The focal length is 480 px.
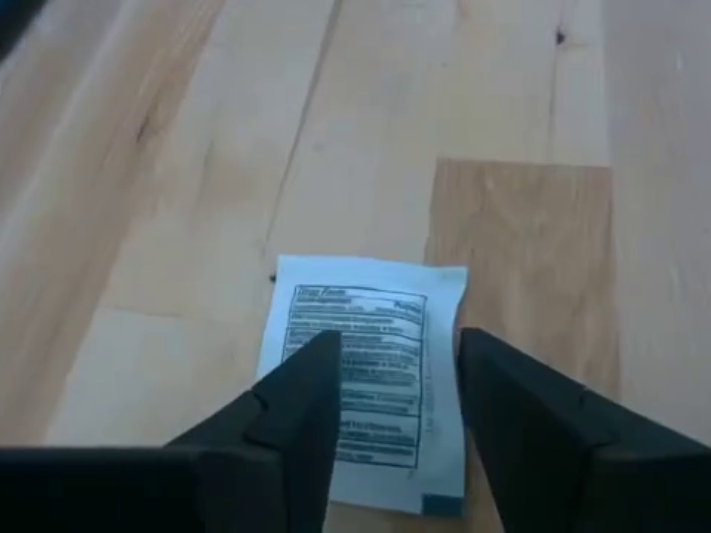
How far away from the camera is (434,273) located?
119mm

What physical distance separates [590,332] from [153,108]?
147 millimetres

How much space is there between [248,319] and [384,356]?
36mm

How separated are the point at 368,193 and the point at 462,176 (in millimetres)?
26

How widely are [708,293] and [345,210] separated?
89 mm

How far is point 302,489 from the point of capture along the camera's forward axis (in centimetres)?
6.9

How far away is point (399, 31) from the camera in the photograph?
0.515 feet

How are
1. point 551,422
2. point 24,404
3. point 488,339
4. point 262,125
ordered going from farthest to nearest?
point 262,125, point 24,404, point 488,339, point 551,422

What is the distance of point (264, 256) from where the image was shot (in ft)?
0.423

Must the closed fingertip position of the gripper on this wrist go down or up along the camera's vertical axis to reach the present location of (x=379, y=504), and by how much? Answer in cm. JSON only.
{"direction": "down", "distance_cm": 2.9}

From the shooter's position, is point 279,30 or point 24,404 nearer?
point 24,404

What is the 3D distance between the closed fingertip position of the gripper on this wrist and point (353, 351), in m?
0.013

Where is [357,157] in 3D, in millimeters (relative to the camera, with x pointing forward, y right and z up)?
(138, 1, 31)

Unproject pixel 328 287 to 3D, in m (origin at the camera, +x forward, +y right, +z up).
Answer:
(0.122, -0.007, -0.005)

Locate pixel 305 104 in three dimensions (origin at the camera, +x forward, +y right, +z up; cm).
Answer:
(15.0, -1.5, 5.0)

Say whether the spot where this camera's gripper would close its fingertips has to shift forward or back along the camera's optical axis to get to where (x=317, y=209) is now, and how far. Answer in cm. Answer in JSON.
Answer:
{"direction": "forward", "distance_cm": 2.3}

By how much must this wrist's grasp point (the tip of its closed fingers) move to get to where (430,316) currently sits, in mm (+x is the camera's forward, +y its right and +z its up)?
(6, 7, 8)

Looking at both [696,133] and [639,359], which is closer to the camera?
[639,359]

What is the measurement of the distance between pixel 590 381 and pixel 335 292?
0.062 metres

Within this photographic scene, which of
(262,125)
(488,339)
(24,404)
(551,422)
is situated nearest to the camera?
(551,422)

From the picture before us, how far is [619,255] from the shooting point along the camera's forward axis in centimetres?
11.4

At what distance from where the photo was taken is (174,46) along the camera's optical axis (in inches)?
6.73

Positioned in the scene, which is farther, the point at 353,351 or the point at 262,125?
the point at 262,125

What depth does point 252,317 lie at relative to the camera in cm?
12.2

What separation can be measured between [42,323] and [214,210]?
5.6cm

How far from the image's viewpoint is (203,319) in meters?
0.124

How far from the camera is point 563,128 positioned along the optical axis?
13.2 cm
